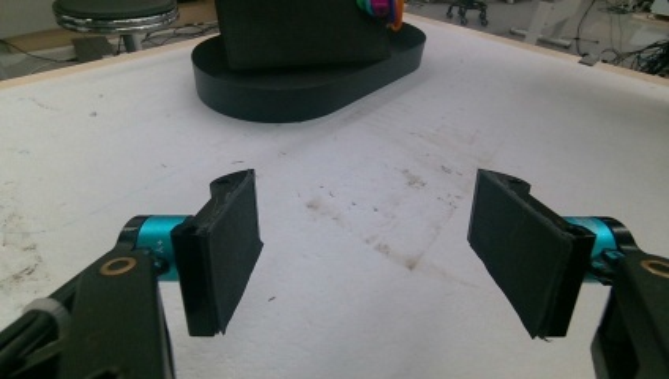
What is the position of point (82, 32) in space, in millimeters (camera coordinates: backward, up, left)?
(-894, 411, 660)

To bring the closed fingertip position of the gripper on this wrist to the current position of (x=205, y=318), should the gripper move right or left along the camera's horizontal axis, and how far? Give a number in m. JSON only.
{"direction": "left", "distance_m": 0.039}

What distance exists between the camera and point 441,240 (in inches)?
7.71

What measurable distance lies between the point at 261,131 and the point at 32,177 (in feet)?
0.484

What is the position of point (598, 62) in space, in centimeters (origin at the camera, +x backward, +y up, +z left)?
(-50.5, 18.8, -39.7)

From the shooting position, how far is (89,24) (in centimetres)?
88.5

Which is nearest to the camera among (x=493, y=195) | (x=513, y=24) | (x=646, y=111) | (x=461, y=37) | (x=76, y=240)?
(x=493, y=195)

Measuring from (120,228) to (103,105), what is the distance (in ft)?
0.519

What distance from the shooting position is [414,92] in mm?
355

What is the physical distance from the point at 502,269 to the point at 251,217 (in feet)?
0.236

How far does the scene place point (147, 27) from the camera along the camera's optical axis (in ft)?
3.113

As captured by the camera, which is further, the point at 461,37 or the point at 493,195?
the point at 461,37

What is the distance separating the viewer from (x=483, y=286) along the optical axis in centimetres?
17.3

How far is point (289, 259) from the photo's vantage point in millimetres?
176

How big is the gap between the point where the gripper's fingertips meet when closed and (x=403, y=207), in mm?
108

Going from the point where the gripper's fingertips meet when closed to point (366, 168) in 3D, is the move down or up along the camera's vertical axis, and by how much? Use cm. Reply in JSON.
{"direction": "up", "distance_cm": 2.1}

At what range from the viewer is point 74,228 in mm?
181

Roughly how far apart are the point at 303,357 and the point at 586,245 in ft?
0.362

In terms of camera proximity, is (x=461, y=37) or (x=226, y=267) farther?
(x=461, y=37)

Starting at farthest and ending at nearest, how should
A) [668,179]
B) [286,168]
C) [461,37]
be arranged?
[461,37] > [668,179] > [286,168]

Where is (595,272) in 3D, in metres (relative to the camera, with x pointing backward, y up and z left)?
(-0.076, -0.019, -0.059)

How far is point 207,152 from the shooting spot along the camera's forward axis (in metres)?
0.244

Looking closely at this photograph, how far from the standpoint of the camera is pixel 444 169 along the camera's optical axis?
251 mm

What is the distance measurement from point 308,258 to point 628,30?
401.1 cm

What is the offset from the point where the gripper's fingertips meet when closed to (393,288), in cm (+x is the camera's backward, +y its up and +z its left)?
(-5.6, -4.3, -1.9)

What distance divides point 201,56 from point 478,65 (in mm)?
336
